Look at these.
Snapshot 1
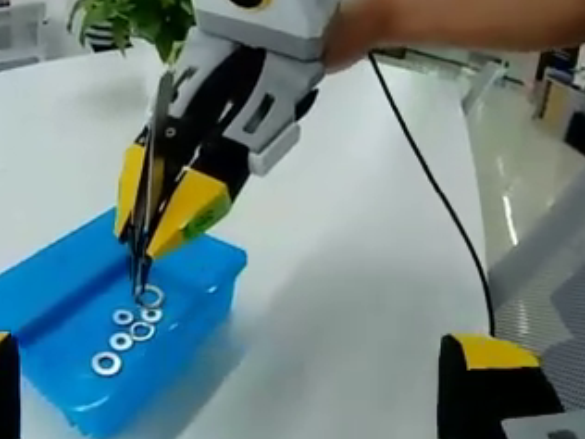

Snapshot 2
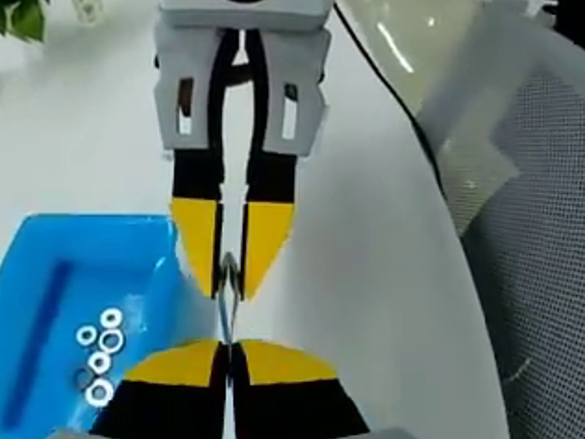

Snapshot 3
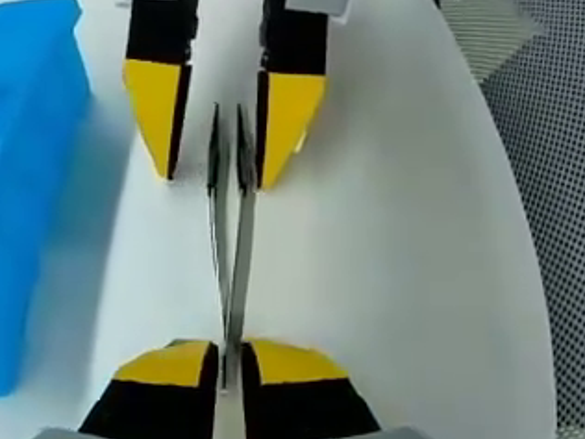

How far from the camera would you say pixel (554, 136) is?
Around 8.1 in
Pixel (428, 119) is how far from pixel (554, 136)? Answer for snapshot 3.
Around 3.9 in
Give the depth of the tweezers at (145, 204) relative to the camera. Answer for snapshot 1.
Around 7.1 in
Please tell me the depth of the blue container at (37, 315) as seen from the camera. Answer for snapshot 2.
Around 9.3 in
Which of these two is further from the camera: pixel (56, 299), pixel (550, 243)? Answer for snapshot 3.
Pixel (550, 243)
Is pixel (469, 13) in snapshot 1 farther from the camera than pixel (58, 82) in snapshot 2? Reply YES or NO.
NO
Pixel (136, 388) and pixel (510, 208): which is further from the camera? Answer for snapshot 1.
Pixel (510, 208)
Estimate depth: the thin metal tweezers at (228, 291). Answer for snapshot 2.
Around 7.3 in
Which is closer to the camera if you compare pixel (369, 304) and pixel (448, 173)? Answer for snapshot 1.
Pixel (369, 304)
